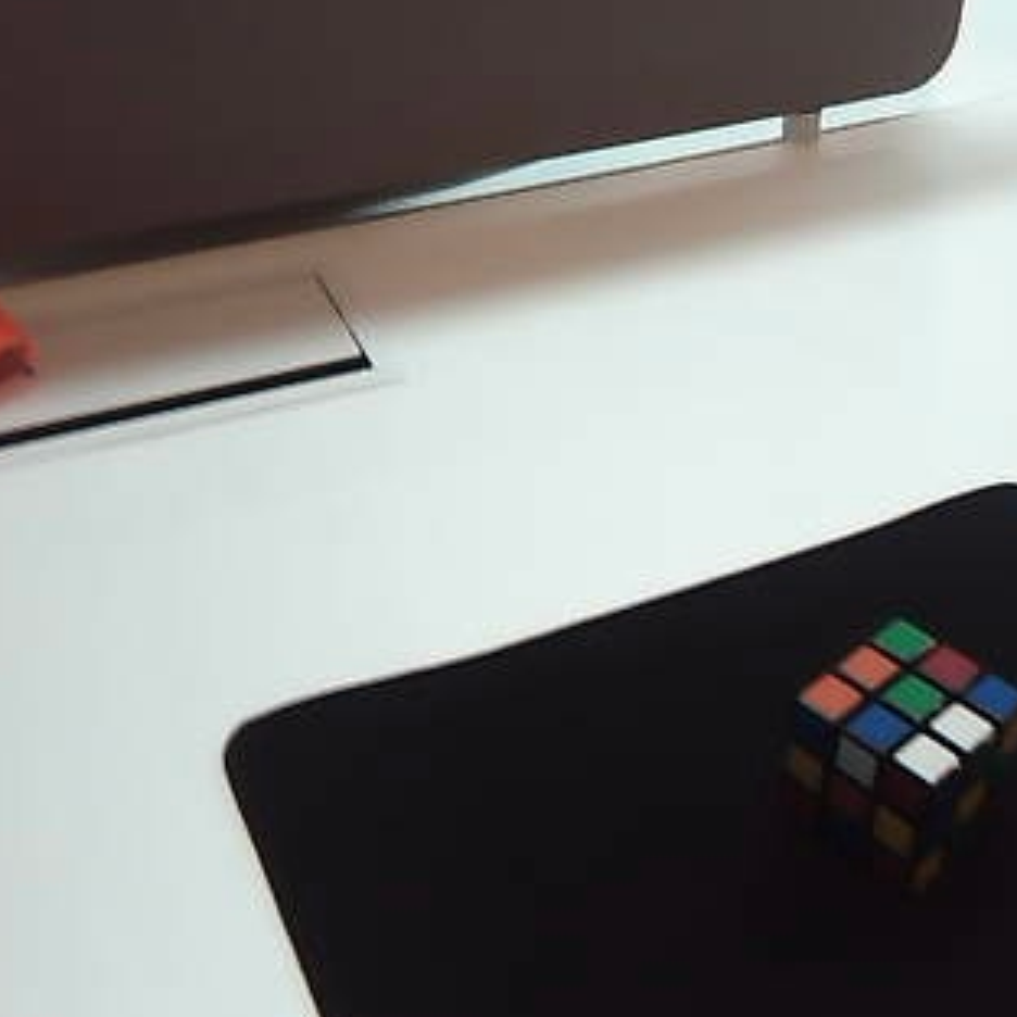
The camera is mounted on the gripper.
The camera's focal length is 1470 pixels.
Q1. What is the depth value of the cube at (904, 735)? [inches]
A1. About 18.5 in

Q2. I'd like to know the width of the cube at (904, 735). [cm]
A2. About 7.1 cm

